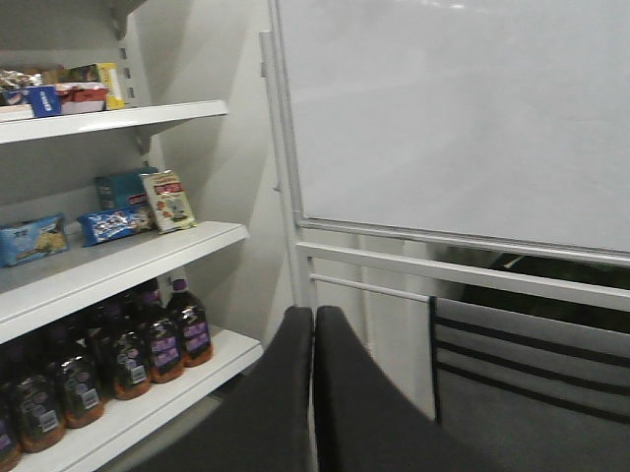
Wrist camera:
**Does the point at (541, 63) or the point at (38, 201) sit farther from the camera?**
point at (38, 201)

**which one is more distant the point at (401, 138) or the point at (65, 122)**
point at (65, 122)

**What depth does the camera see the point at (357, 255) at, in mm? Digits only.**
770

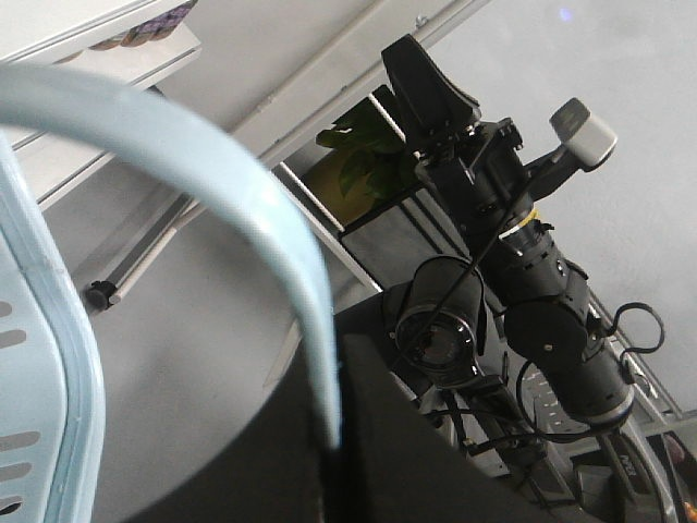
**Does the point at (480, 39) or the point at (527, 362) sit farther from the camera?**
point at (480, 39)

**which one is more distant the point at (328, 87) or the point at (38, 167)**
point at (328, 87)

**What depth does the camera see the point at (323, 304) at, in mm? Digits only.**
89

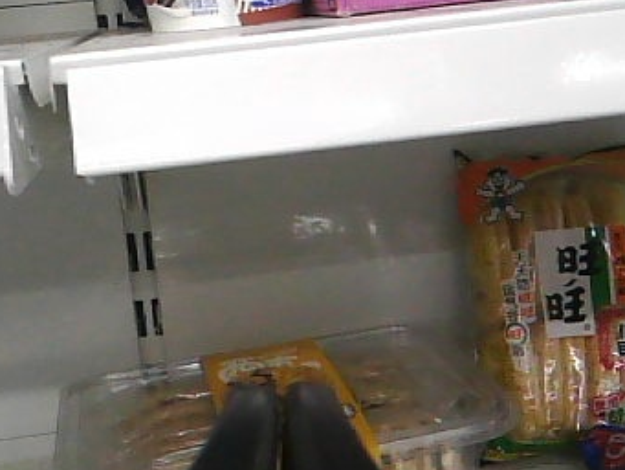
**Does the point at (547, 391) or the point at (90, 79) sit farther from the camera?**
point at (547, 391)

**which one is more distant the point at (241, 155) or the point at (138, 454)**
point at (138, 454)

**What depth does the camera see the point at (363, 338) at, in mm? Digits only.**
590

